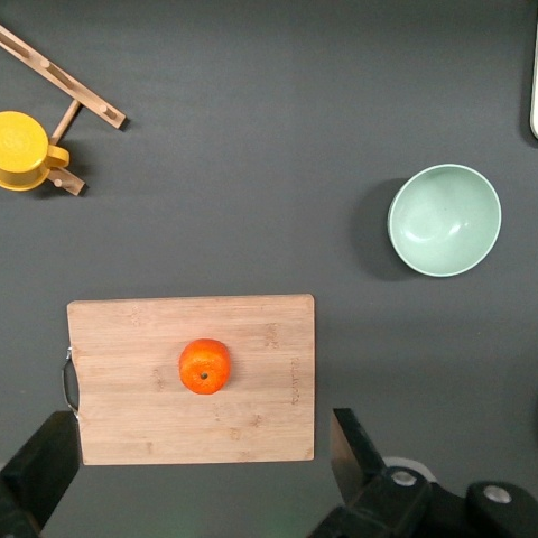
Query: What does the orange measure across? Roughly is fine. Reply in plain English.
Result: 7 cm, roughly.
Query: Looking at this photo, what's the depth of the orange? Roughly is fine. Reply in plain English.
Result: It's roughly 53 cm from the lens.
